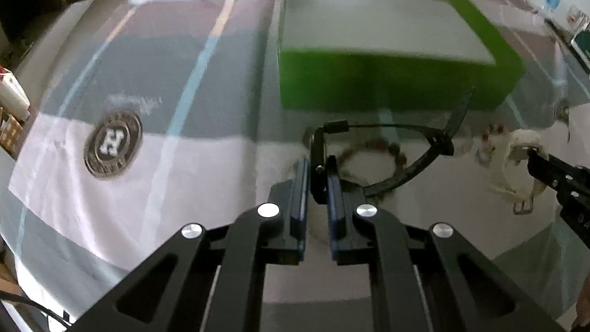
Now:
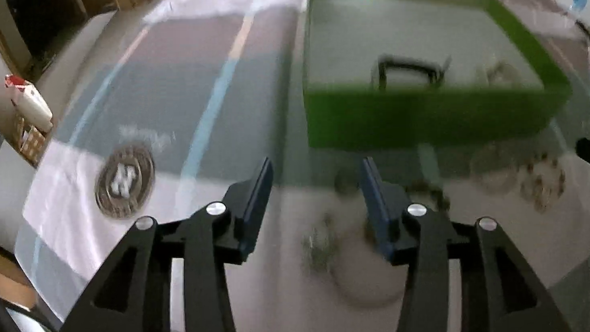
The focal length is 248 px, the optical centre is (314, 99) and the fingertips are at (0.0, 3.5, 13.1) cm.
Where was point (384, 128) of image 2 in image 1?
[346, 90]
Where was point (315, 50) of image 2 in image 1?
[290, 29]
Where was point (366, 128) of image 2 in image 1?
[331, 89]
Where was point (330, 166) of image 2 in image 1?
[299, 124]
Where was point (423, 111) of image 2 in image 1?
[384, 78]
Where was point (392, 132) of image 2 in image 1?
[353, 95]
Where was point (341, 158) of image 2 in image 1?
[309, 117]
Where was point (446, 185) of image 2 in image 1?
[403, 144]
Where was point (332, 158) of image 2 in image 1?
[301, 118]
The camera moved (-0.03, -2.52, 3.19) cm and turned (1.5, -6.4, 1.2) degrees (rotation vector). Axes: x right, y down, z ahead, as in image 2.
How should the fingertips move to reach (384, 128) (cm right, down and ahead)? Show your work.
Match in image 1: (346, 90)
Lens distortion: small
With the camera's turn undone = (346, 90) rotated by (-1.5, 6.4, -1.2) degrees = (375, 95)
Shift in y = 95 - 128 = -33 px
Pixels from centre = 95 - 99 = -4 px
Depth = (focal length * move down - pixels from centre * move ahead) / shift = (248 * (-2.52) - (-4) * 3.19) / (-33) = (-624.96 - (-12.76)) / (-33) = -612.2 / (-33) = 18.6 cm
Right of the camera = (x - centre x) * depth / focal length = (384 - 314) * 18.6 / 248 = 5.2 cm
Down from the camera = (y - centre y) * depth / focal length = (128 - 99) * 18.6 / 248 = 2.2 cm
From the fingertips = (right, down, depth) - fingertips = (5.2, 2.2, 18.6) - (0.0, 3.5, 13.1) = (5.2, -1.3, 5.5) cm
Between the fingers? no
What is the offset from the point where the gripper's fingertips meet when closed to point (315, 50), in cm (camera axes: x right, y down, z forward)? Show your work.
Match in image 1: (290, 29)
Lens distortion: too large to triangulate
Estimated depth ~ 28.2 cm
Right of the camera = (x - centre x) * depth / focal length = (315 - 314) * 28.2 / 248 = 0.1 cm
Down from the camera = (y - centre y) * depth / focal length = (50 - 99) * 28.2 / 248 = -5.6 cm
From the fingertips = (right, down, depth) - fingertips = (0.1, -5.6, 28.2) - (0.0, 3.5, 13.1) = (0.1, -9.1, 15.1) cm
Between the fingers? no
